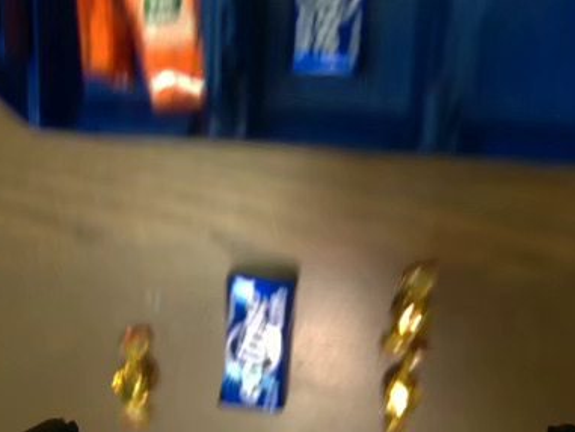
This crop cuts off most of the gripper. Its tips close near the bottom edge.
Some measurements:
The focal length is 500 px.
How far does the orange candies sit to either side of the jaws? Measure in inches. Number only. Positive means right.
-3.4
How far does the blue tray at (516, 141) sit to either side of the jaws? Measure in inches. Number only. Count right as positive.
+4.0
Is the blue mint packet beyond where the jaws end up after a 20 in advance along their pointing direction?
no
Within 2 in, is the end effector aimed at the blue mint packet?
no
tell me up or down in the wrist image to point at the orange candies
up
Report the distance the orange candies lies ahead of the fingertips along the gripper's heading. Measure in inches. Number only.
7.5
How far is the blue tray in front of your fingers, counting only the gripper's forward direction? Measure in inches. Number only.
7.5
